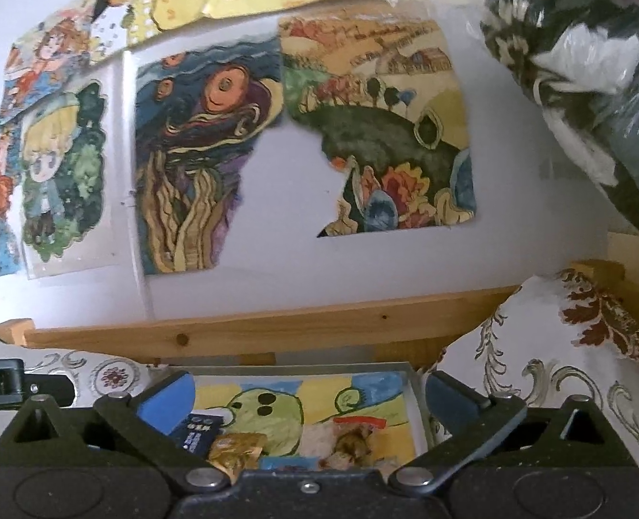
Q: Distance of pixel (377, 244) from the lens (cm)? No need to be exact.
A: 52 cm
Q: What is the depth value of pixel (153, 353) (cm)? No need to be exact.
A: 49 cm
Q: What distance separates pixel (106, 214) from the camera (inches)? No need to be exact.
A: 21 in
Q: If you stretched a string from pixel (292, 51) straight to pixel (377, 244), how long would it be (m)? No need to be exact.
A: 0.33 m
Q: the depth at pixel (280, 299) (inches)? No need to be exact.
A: 21 in
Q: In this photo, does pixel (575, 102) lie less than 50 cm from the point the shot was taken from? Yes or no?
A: yes
